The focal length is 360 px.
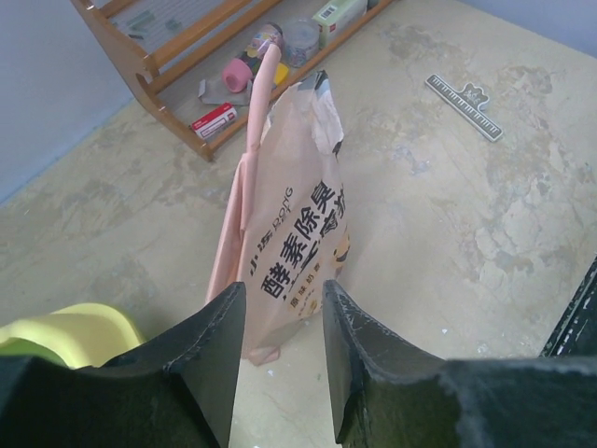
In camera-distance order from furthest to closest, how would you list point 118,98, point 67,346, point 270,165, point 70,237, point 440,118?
point 118,98 → point 440,118 → point 70,237 → point 67,346 → point 270,165

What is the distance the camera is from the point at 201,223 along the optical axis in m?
0.512

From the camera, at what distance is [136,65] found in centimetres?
44.6

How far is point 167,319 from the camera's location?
1.508 ft

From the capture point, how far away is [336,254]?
364 mm

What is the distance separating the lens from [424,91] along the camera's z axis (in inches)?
22.94

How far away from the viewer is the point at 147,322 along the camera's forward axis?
460mm

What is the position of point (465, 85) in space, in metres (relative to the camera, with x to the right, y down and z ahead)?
(0.254, -0.222, 0.565)

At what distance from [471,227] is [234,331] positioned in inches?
17.38

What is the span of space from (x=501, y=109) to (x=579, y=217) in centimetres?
19.6

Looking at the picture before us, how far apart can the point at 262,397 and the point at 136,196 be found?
338 millimetres

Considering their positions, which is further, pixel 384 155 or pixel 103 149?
pixel 103 149

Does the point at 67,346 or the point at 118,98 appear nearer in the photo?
the point at 67,346

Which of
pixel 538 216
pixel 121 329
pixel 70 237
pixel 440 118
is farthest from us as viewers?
pixel 440 118

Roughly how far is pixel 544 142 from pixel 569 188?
0.079 meters

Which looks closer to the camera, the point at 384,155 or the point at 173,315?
the point at 173,315

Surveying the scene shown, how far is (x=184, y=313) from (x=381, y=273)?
258mm

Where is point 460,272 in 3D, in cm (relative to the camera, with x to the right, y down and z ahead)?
(19.9, 5.7, 45.9)

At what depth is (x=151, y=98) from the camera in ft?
1.731

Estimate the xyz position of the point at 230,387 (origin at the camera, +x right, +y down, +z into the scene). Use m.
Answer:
(-0.023, 0.050, 0.113)

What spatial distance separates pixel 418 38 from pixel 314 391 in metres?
0.593

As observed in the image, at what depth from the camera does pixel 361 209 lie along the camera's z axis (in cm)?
50.5

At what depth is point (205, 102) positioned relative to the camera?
584mm
